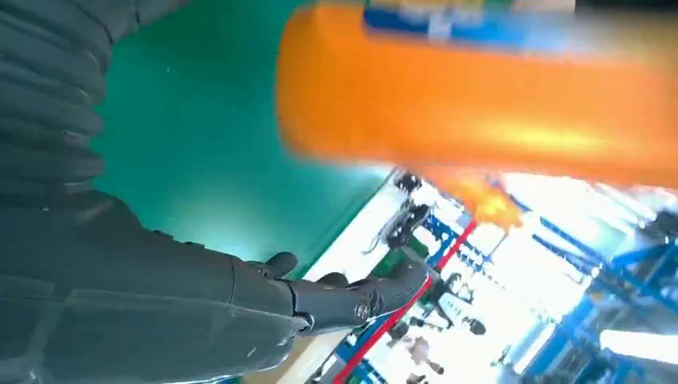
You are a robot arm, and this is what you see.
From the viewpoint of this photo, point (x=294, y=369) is 71.8 centimeters away.
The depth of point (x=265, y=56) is 30.3 centimeters.
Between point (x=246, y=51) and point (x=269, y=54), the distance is 2.5 centimeters.
